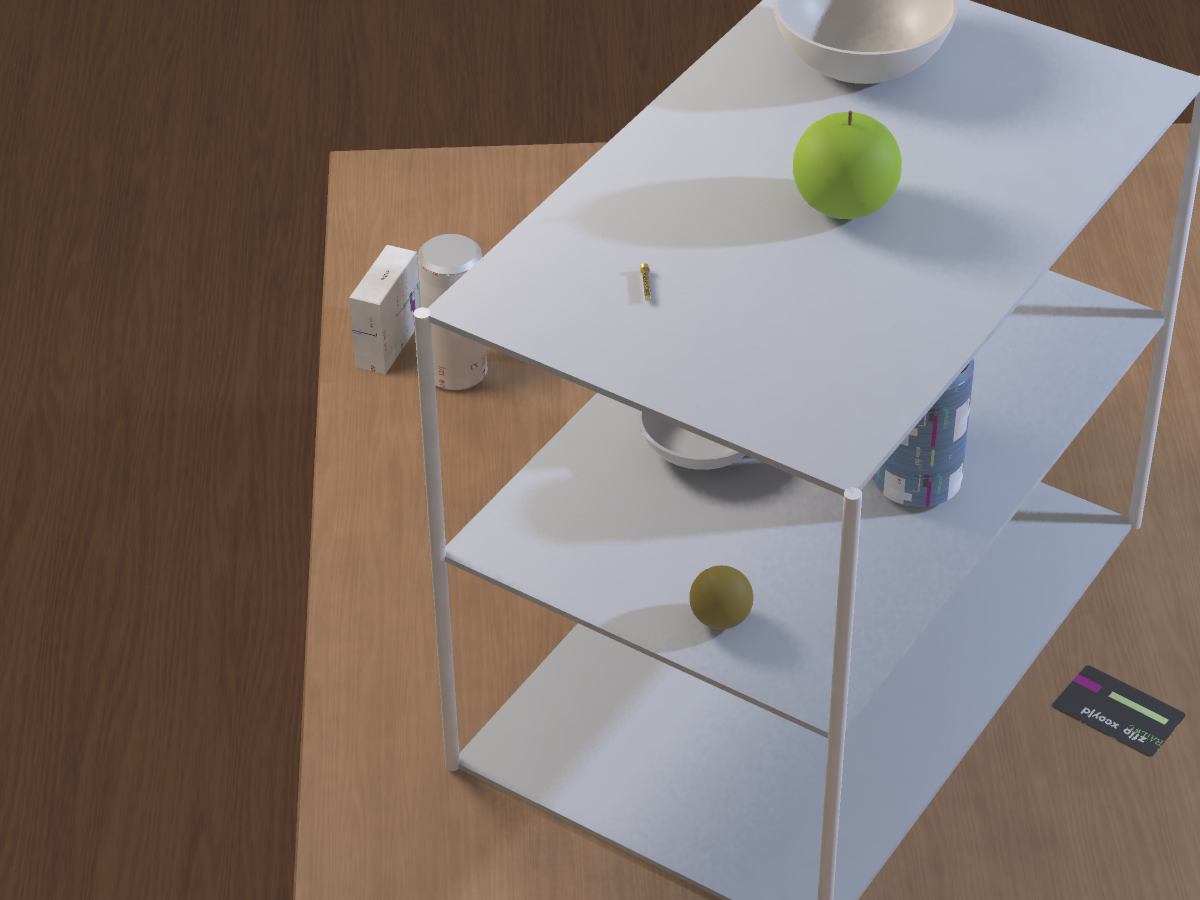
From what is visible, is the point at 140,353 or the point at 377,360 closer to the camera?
the point at 377,360

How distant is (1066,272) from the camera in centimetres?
252.0

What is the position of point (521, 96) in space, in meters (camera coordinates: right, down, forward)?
(-0.110, -0.497, 3.973)

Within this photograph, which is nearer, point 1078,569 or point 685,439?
point 685,439

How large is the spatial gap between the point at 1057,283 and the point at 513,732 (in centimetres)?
53.7

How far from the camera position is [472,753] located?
2.097 metres

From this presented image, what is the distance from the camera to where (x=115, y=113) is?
3952 mm

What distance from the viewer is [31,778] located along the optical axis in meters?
3.042

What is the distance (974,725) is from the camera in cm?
211.3

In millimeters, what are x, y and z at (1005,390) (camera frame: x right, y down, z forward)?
(297, -44, 2069)

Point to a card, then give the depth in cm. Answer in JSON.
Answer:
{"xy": [1119, 710], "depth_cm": 212.8}

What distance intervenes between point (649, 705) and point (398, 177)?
0.710m

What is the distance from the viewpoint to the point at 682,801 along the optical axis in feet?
6.760

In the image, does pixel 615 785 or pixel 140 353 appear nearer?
pixel 615 785

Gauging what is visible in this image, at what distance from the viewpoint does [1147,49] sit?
13.265 ft

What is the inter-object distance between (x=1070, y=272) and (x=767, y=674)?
0.791 m

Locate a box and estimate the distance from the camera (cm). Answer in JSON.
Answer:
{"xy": [385, 309], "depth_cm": 238.8}

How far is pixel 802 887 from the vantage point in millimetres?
2000

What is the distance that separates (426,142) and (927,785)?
6.566 feet
